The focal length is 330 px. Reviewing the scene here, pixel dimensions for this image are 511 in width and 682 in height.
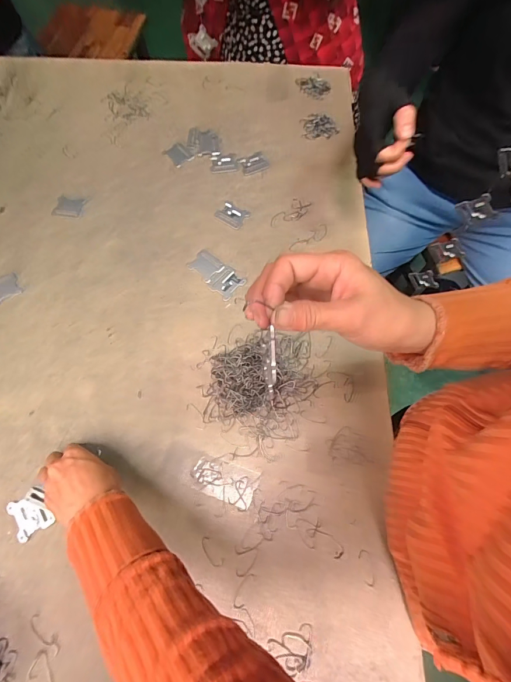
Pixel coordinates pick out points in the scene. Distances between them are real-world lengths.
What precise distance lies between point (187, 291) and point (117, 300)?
109mm

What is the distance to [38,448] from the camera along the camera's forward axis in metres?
0.44

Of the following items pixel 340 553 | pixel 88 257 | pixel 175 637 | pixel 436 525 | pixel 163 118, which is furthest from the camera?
pixel 163 118

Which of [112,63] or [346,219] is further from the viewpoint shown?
[112,63]

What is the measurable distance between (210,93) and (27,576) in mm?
871

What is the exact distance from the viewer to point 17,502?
42.0cm

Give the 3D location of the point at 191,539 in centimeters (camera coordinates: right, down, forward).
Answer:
(-7.9, 24.4, 40.9)

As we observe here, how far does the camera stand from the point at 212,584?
0.39 meters

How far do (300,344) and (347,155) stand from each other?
0.40 metres

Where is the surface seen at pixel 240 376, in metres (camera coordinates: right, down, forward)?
(-0.020, 0.048, 0.446)

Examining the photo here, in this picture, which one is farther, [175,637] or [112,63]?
[112,63]

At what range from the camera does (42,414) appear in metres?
0.46

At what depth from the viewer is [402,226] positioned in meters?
0.72

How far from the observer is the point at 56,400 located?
465mm

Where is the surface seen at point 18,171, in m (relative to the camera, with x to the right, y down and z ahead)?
(-0.438, -0.311, 0.613)

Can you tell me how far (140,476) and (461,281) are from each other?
3.436ft

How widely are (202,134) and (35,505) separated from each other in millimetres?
668

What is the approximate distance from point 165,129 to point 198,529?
699 mm

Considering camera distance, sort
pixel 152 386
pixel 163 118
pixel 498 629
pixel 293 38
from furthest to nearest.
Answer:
pixel 293 38, pixel 163 118, pixel 152 386, pixel 498 629

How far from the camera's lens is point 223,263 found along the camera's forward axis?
1.789 ft

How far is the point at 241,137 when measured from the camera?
25.57 inches

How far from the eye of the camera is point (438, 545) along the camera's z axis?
0.826 ft

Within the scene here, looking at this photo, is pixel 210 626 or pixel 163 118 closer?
pixel 210 626
